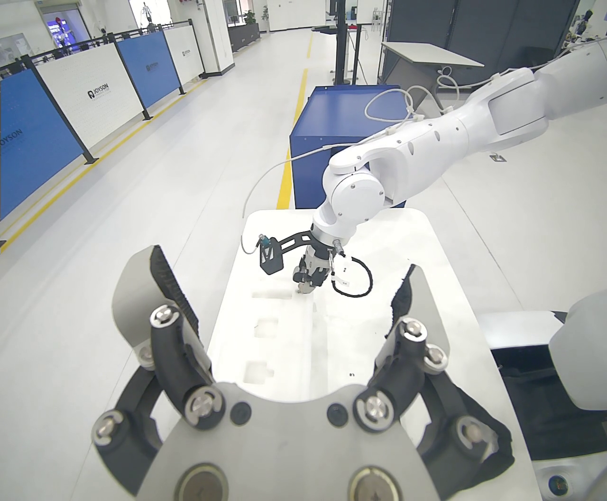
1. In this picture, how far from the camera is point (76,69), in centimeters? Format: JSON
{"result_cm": 225.4}
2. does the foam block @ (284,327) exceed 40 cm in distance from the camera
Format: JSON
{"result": true}
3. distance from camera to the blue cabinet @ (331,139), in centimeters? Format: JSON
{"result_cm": 69.2}
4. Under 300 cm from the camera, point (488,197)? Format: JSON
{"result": true}
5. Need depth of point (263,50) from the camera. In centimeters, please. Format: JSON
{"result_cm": 574.8}
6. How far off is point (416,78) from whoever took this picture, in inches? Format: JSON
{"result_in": 79.9}
